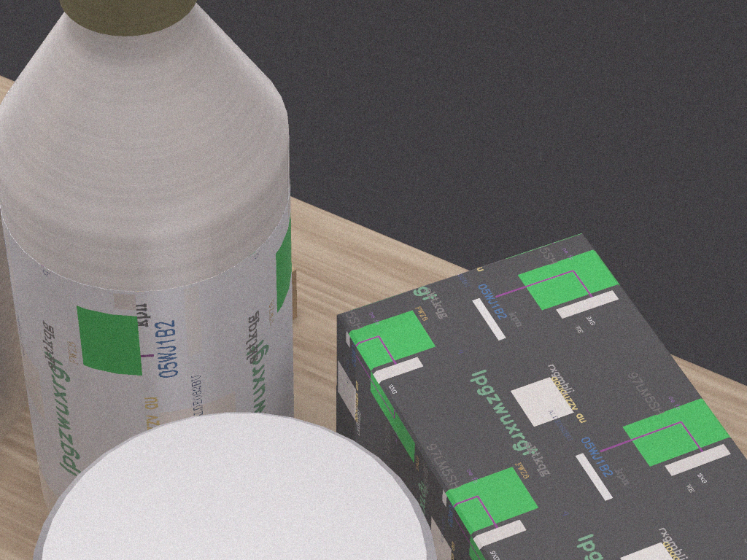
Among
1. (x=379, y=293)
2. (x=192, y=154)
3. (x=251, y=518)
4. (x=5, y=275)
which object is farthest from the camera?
(x=379, y=293)

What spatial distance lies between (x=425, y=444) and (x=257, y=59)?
1.15 m

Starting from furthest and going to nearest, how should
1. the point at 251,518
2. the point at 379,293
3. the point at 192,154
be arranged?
the point at 379,293
the point at 192,154
the point at 251,518

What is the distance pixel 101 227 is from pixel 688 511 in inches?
5.84

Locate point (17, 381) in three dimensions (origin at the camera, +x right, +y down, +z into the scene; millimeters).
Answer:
(-95, 27, 612)

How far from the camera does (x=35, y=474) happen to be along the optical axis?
0.61 metres

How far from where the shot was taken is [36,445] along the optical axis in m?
0.58

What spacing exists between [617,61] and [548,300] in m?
1.12

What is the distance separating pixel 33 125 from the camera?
0.50 meters

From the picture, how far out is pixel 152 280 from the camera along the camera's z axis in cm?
50.7

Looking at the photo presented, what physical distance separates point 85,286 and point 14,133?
3.7cm

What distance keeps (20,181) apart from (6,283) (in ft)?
0.29

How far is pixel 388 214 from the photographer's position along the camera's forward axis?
1558 mm

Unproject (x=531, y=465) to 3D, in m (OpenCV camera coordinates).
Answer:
(0.037, 0.043, 0.534)

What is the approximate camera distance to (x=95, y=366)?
1.740 ft

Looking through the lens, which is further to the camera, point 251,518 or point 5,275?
point 5,275

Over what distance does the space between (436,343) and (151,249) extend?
9.0 centimetres

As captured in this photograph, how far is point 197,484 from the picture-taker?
43.2 centimetres

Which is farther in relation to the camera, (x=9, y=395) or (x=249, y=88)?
(x=9, y=395)

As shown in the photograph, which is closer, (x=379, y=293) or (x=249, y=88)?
(x=249, y=88)

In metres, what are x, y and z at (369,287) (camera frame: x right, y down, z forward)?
(-0.001, 0.002, 0.655)

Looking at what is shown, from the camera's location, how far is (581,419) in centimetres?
54.4

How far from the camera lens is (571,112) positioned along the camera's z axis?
1630mm
